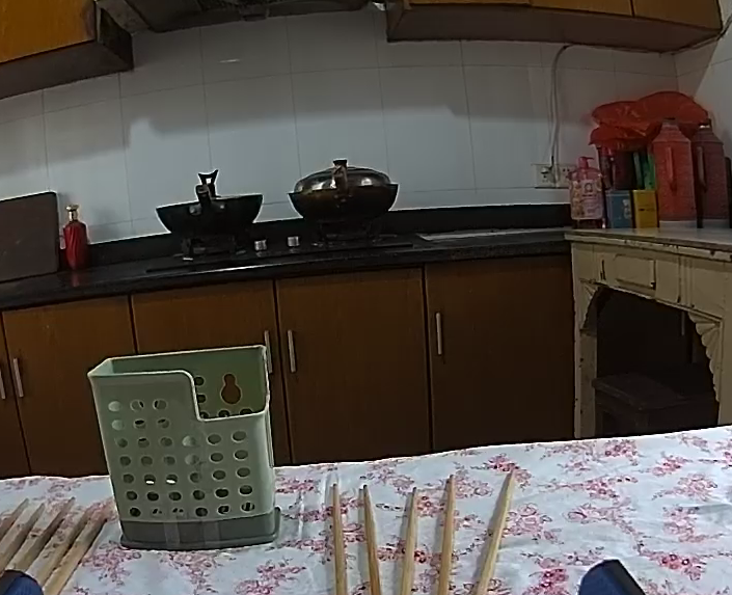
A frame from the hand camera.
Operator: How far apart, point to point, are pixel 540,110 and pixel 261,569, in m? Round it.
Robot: Approx. 2.1 m.
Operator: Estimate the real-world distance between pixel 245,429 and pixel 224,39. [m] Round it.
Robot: Approx. 1.9 m.
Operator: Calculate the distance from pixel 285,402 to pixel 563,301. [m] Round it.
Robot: Approx. 0.8 m.
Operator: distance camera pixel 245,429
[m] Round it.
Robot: Approx. 0.4 m.
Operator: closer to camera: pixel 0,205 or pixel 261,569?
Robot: Pixel 261,569.
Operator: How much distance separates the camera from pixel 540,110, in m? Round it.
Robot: Approx. 2.2 m.
